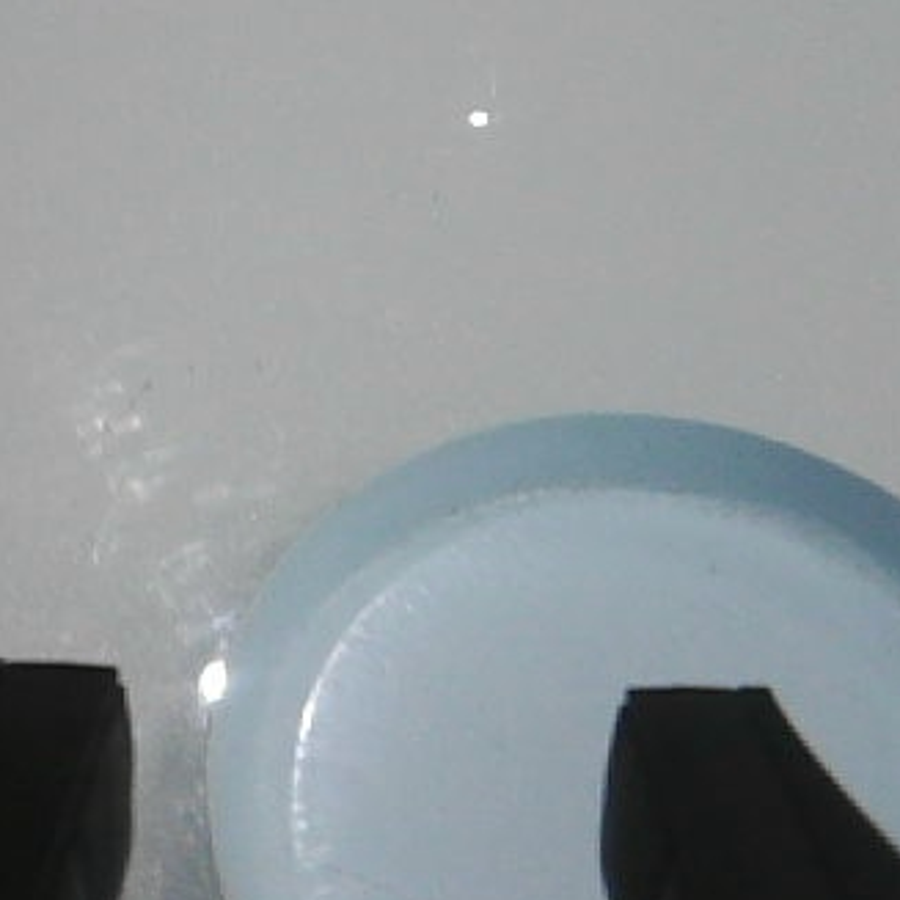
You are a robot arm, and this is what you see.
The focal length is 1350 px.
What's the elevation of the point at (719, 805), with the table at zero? ~7.1 in
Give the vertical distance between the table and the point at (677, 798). ~7.1 in
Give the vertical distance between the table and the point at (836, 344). ~0.0 in
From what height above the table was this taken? ~10.6 in
